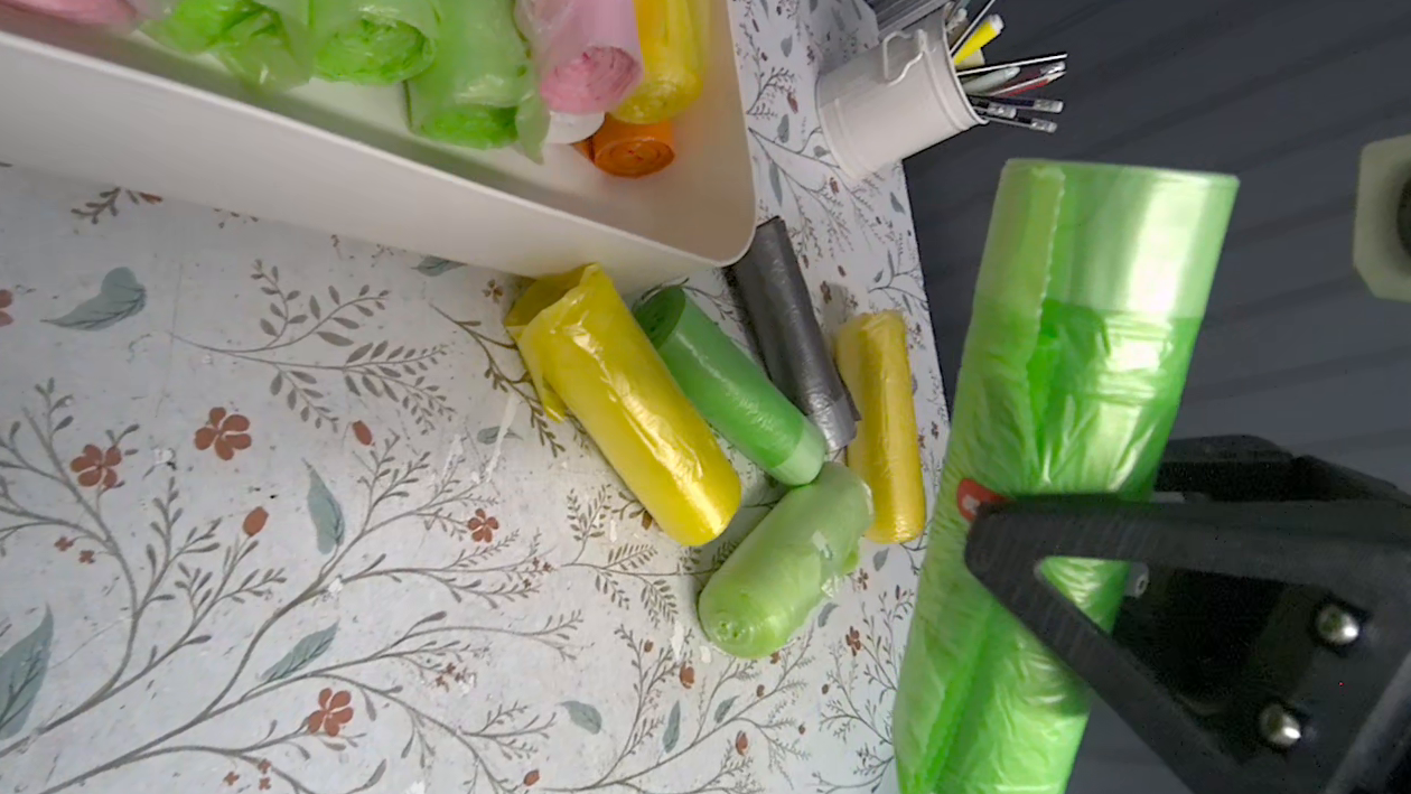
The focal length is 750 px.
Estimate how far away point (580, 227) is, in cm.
29.2
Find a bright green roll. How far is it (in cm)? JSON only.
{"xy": [791, 560], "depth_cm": 40.3}
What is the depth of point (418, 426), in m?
0.305
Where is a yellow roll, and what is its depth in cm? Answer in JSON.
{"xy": [596, 370], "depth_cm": 32.9}
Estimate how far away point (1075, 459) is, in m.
0.156
